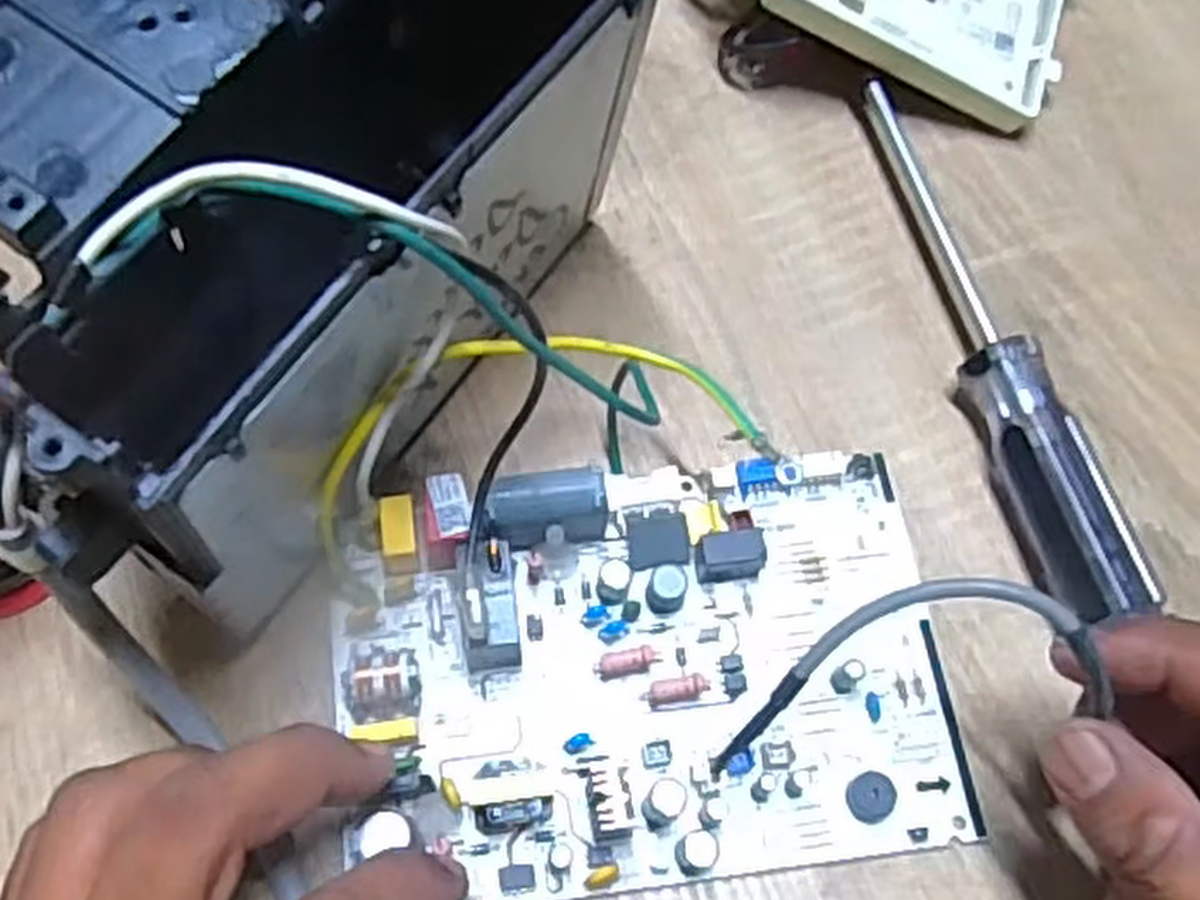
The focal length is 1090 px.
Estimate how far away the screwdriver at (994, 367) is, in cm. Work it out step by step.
Edge pixels: (863, 85), (1121, 619)
Actual size across the line of sight ≈ 18.9 cm
Size in pixels = √((1121 - 863)² + (619 - 85)²) = 593 px
Depth = focal length × actual size / size in pixels = 1090 × 18.9 / 593 = 34.7 cm
